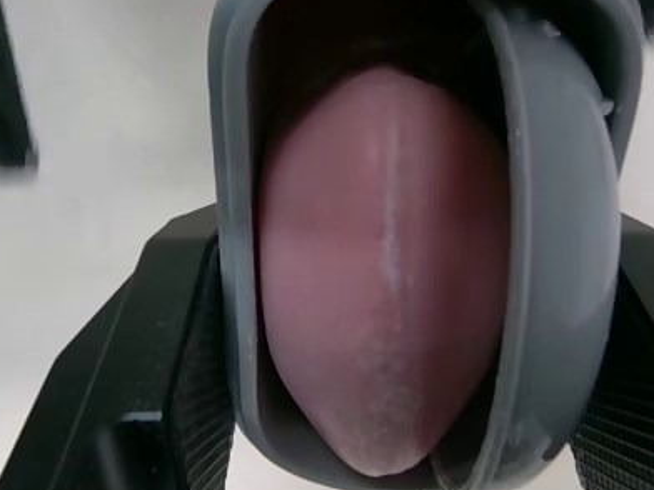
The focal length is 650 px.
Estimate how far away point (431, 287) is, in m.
0.055
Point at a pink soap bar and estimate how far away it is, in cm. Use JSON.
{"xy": [384, 189], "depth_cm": 5.5}
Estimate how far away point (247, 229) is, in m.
0.062
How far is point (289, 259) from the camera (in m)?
0.060
